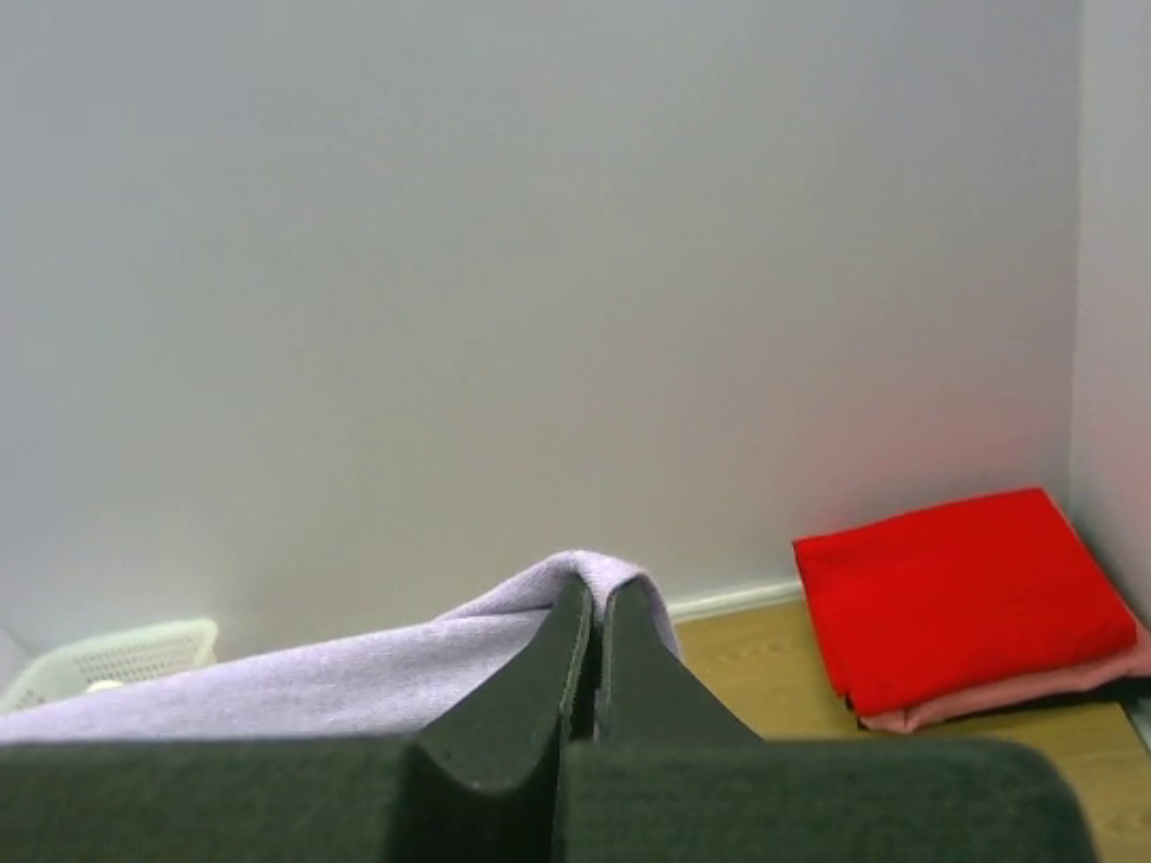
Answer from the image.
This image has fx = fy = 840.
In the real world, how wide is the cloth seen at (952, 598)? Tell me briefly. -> About 0.24 m across.
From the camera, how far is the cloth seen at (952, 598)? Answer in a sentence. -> Its depth is about 0.73 m.
